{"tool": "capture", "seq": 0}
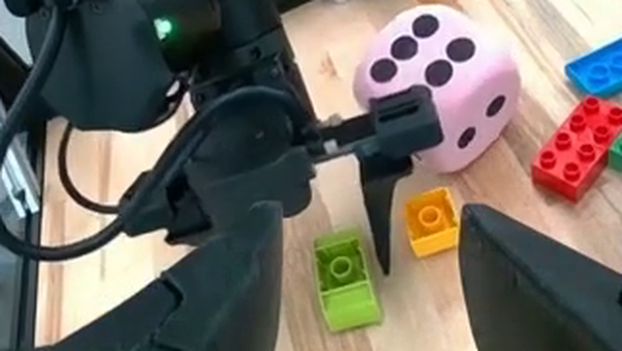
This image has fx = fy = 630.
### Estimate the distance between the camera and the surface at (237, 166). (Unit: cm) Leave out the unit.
29.5

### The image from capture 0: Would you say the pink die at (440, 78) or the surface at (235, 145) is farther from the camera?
pink die at (440, 78)

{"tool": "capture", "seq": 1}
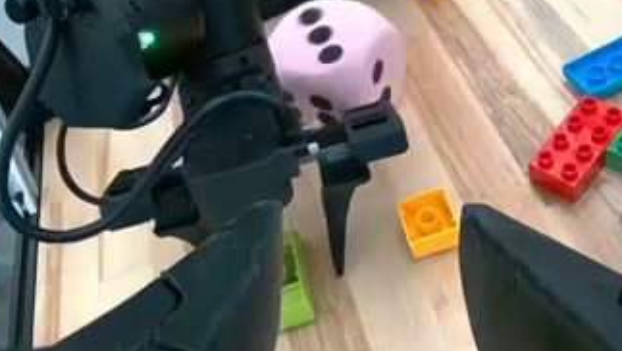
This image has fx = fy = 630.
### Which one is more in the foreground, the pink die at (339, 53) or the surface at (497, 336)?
surface at (497, 336)

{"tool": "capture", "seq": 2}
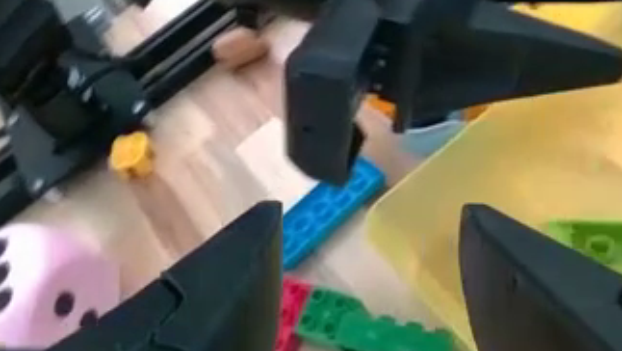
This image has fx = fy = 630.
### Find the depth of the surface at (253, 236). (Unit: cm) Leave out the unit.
9.0

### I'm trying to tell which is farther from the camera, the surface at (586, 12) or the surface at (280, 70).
surface at (280, 70)

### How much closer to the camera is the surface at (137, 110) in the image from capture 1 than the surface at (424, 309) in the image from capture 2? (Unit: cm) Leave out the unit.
10.4

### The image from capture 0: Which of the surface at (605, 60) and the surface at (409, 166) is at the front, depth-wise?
surface at (409, 166)

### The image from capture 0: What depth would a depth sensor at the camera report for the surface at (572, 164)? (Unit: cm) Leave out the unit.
37.2

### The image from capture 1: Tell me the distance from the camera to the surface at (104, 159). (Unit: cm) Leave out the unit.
54.5

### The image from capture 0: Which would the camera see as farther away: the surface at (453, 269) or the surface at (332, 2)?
surface at (332, 2)

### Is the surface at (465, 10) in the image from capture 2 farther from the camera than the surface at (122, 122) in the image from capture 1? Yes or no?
no

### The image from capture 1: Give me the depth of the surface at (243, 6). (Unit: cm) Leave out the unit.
31.7

